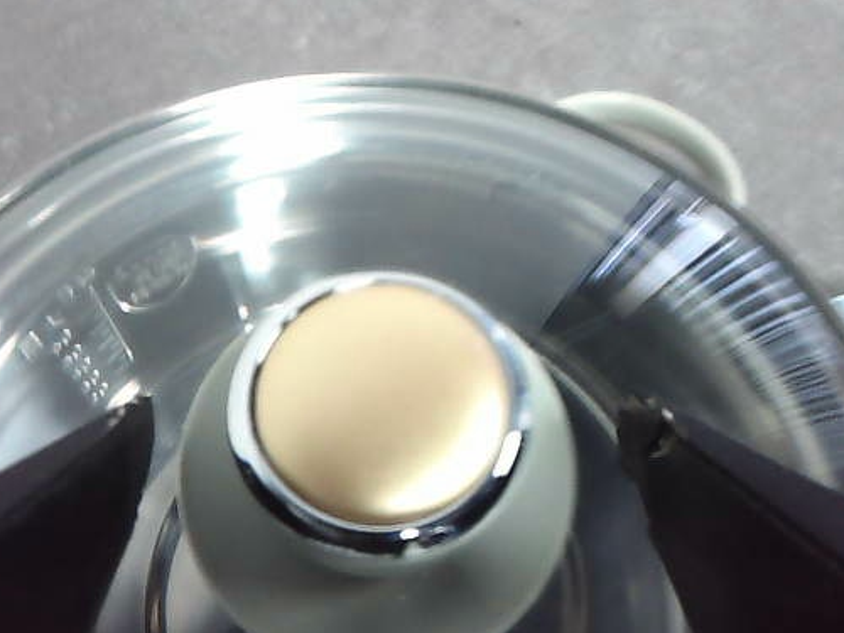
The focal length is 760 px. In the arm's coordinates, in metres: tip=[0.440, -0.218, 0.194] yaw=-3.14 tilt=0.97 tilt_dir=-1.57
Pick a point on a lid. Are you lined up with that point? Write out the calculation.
Lid: pixel (102, 286)
Going straight down, the gripper lands at: (390, 417)
Error right in the picture ≈ -0.075 m
Error up in the picture ≈ 0.056 m
Picture right, in the arm's axes = (cos(yaw), sin(yaw)) = (cos(-3.14), sin(-3.14)) = (-1.000, -0.002)
Picture up, in the arm's axes = (-sin(yaw), cos(yaw)) = (0.002, -1.000)
Move = error right · picture right + error up · picture up = -0.075 · (-1.000, -0.002) + 0.056 · (0.002, -1.000) = (0.075, -0.056) m
Target = tip + move = (0.440, -0.218) + (0.075, -0.056) = (0.515, -0.274) m
Length of the move = √(0.075² + (-0.056)²) = 0.094 m
Lined up (within 0.02 m)? 0.094 ≥ 0.02, so no
